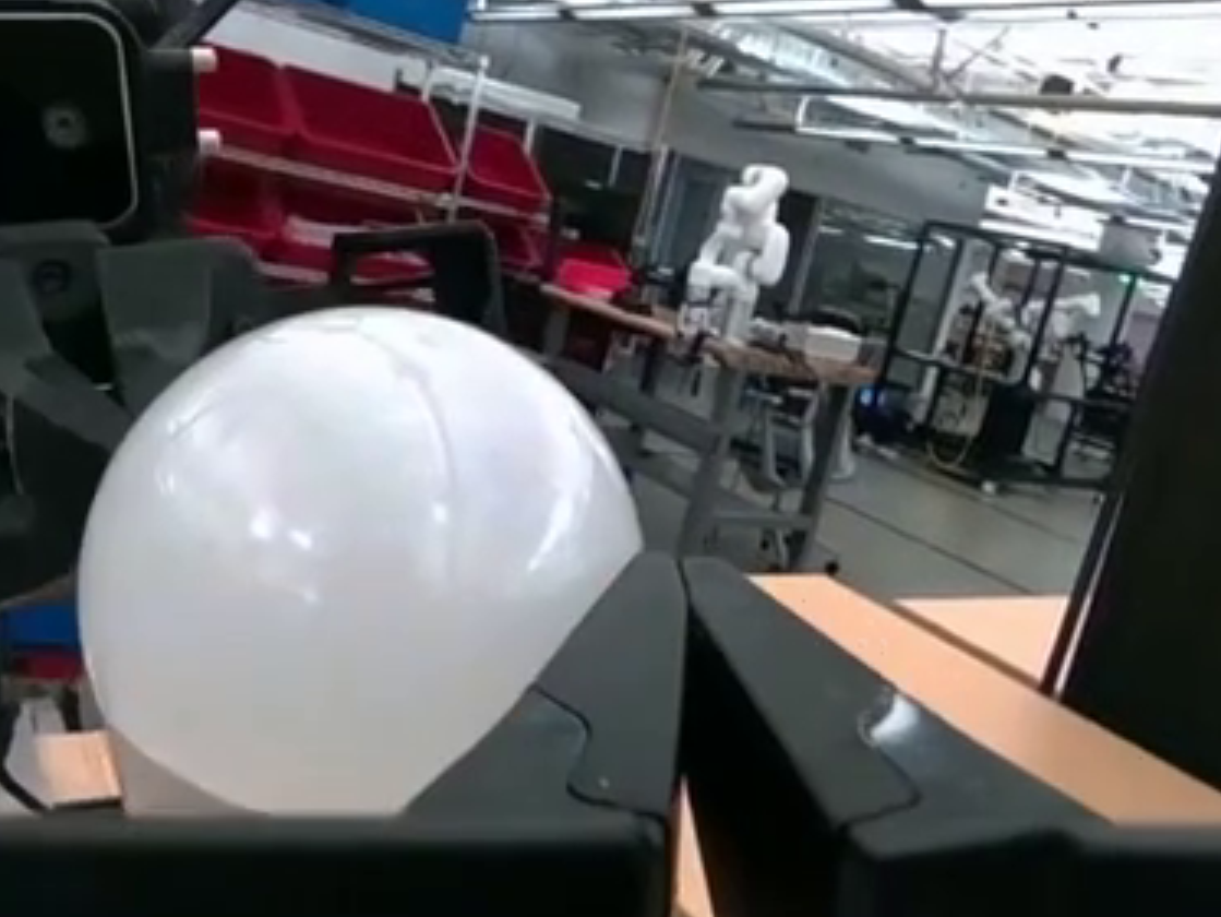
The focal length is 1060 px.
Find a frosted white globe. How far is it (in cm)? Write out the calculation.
Pixel: (358, 548)
Edges: (128, 761), (528, 360)
Span in the image = √((528 - 128)² + (761 - 360)²) = 566 px
True span ≈ 5.5 cm
Depth = focal length × true span / span in the image = 1060 × 5.5 / 566 = 10.3 cm
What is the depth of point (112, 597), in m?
0.098
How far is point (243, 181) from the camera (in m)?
3.232
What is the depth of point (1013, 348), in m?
6.030
